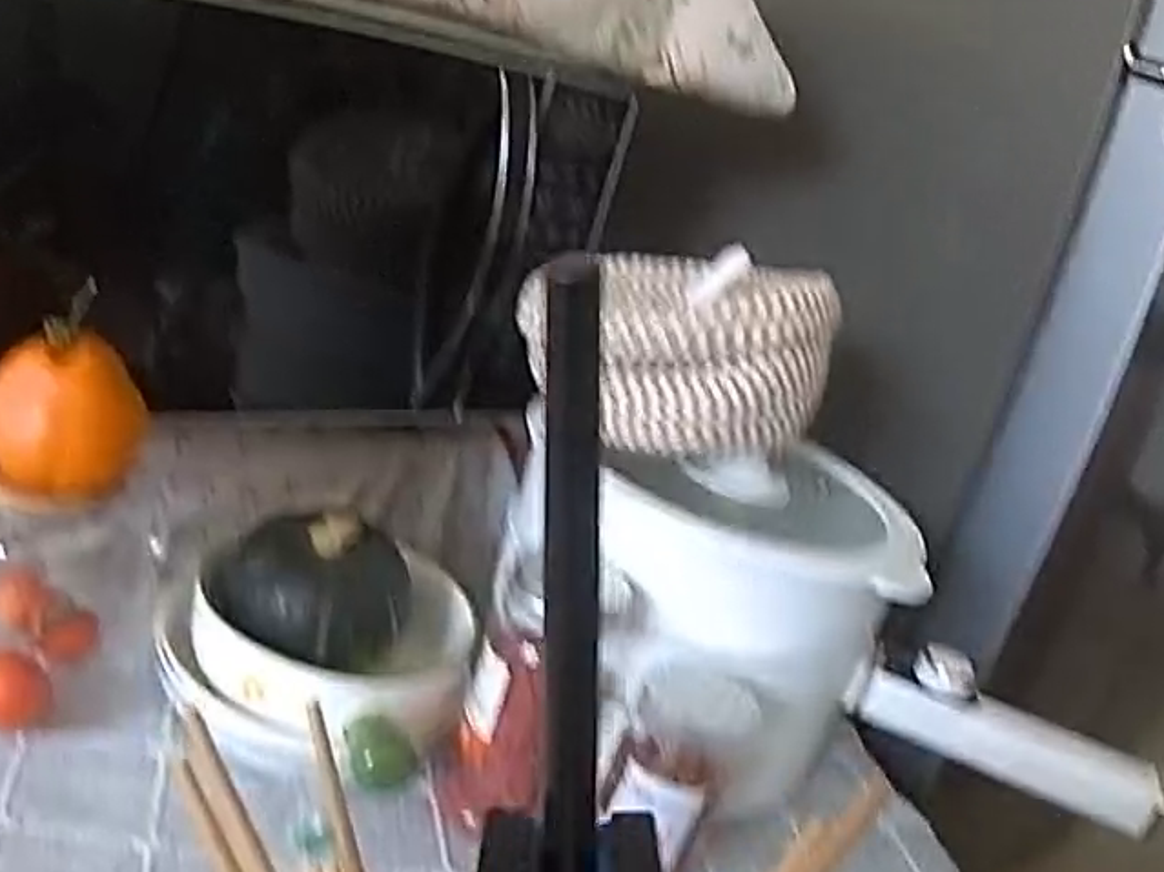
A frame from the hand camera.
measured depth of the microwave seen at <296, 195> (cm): 59.5
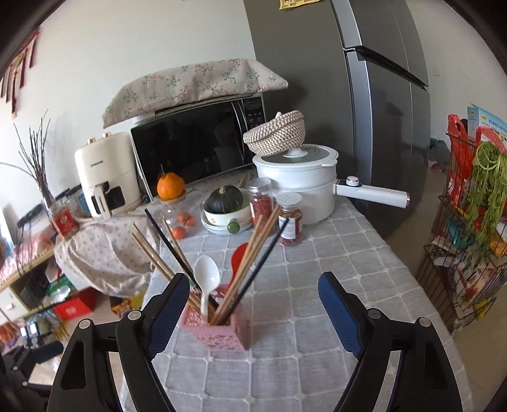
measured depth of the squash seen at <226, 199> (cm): 52.1
